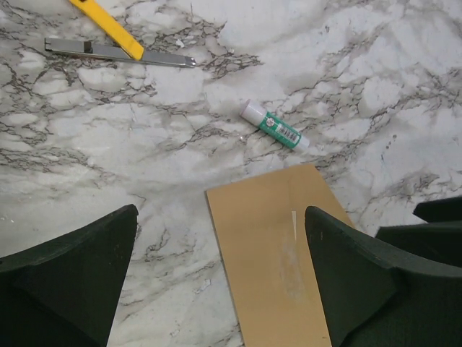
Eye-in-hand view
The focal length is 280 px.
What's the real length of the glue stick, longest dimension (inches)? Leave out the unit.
3.3
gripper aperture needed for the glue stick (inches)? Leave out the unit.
0.7
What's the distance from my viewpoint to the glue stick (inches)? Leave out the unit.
11.7
